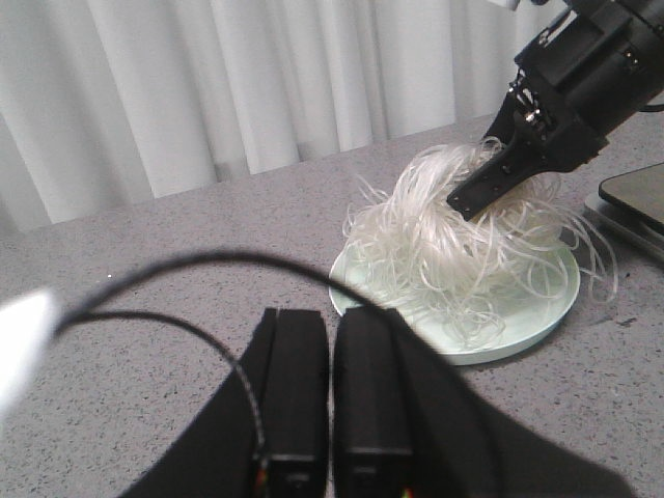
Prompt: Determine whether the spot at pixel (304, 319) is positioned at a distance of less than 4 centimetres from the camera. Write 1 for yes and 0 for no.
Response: 0

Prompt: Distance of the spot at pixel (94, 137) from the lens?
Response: 68.0 centimetres

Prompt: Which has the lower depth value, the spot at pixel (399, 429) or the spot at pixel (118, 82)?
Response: the spot at pixel (399, 429)

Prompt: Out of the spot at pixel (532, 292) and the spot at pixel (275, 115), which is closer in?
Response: the spot at pixel (532, 292)

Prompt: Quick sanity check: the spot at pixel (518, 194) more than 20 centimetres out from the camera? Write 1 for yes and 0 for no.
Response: 1

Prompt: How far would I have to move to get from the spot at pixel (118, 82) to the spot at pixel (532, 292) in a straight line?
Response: 51.9 centimetres

